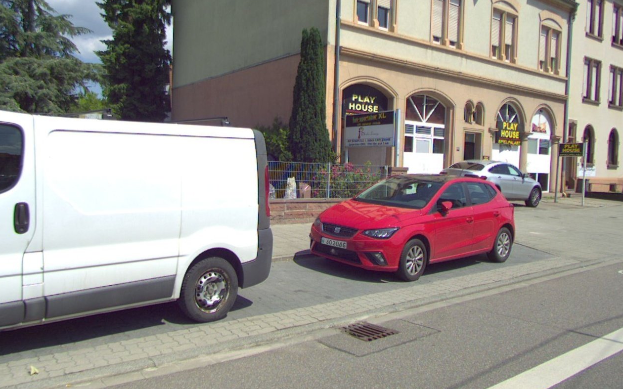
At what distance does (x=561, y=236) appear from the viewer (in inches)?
476

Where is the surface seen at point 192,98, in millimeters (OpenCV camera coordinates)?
(-5780, -4494, 23264)

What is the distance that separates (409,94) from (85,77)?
1850 inches

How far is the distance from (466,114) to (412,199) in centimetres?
1432

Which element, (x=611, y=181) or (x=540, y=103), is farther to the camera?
(x=611, y=181)

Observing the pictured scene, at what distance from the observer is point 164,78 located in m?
24.8

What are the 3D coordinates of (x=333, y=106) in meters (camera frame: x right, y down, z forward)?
(0.69, -2.77, 16.11)

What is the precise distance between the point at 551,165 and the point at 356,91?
13.5m

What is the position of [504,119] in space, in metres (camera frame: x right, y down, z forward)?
(8.28, -3.15, 22.48)

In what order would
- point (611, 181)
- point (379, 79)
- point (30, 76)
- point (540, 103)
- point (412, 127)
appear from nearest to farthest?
point (379, 79)
point (412, 127)
point (540, 103)
point (611, 181)
point (30, 76)

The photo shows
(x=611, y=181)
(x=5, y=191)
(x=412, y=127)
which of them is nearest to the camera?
(x=5, y=191)

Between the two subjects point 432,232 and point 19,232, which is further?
point 432,232

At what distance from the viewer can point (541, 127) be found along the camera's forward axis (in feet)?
81.9

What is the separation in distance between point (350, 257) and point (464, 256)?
2675 mm

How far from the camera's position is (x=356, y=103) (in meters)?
17.1

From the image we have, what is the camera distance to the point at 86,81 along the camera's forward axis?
2607 inches

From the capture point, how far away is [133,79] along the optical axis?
957 inches

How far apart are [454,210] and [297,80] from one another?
875 centimetres

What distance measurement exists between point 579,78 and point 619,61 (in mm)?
4947

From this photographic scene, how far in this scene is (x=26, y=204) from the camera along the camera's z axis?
3.56 m

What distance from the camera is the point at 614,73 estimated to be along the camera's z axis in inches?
1174

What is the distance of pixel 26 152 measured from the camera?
11.9ft

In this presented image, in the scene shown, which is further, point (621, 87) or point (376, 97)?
point (621, 87)
